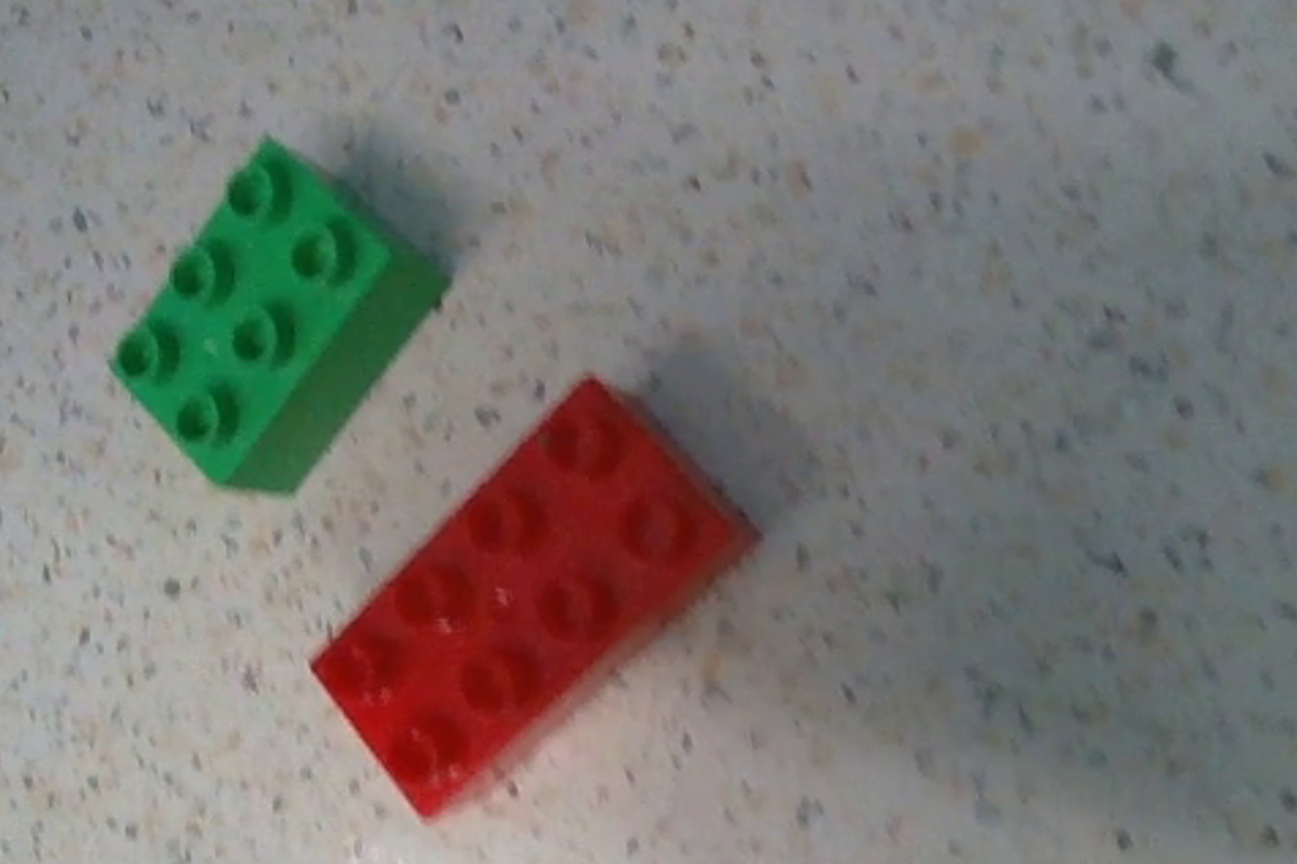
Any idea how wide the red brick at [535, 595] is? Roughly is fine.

Roughly 31 mm.

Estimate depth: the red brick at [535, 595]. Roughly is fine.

Approximately 150 mm.

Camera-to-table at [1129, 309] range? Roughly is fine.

I'd say 144 mm.

